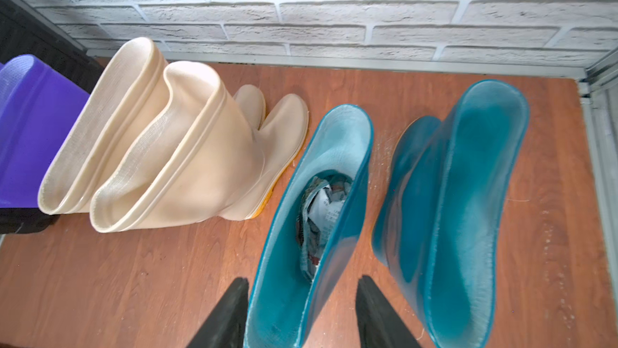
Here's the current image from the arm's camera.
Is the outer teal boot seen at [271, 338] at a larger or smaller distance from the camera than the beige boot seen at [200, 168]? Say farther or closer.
closer
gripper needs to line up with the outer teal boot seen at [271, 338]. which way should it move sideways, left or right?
left
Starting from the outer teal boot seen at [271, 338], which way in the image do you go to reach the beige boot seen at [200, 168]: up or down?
up
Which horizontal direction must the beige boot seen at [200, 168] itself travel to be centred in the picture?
right
